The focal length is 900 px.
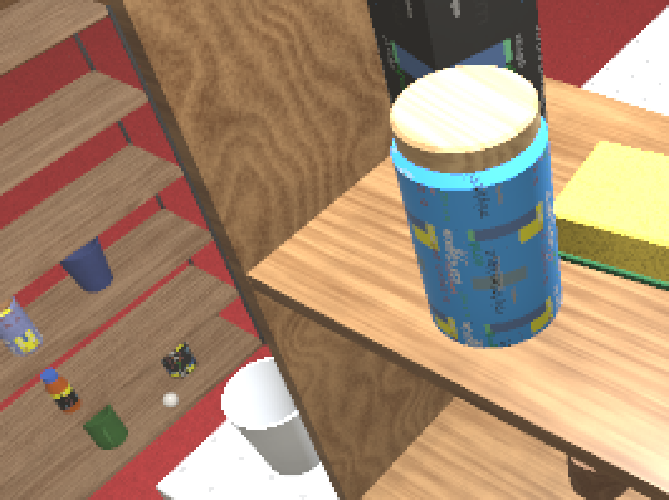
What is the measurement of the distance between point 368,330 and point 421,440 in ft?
1.002

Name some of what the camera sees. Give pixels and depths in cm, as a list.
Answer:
- sponge (635,217): 49.1 cm
- jar (479,202): 42.0 cm
- cup (267,405): 84.0 cm

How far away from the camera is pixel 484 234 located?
1.420 ft

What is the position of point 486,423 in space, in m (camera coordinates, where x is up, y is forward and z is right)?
(-0.155, 0.797, 0.135)

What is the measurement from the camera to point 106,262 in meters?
2.000

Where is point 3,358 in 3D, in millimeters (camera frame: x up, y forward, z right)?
(-218, 1917, -628)

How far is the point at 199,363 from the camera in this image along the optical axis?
227.9cm

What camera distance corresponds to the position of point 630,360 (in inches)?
18.23

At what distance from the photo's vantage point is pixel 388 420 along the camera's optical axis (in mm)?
762

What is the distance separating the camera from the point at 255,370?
32.27 inches

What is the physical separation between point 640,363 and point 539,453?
0.320m

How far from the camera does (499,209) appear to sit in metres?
0.424

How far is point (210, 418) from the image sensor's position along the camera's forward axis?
2.154 meters
